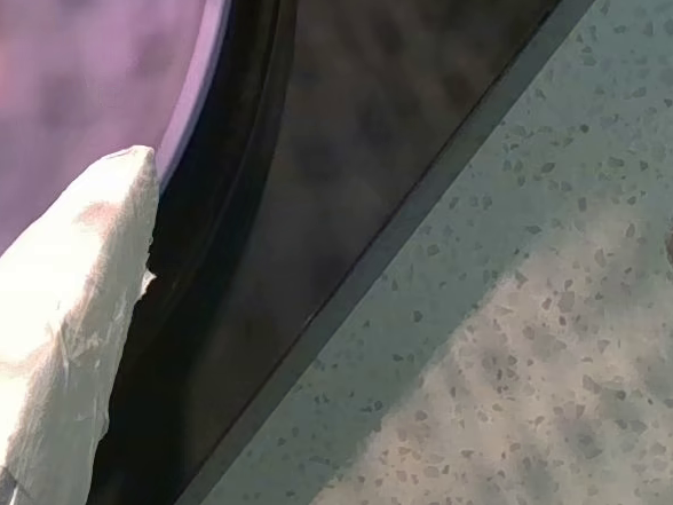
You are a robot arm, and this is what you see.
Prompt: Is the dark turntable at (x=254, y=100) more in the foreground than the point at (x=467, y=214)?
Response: Yes

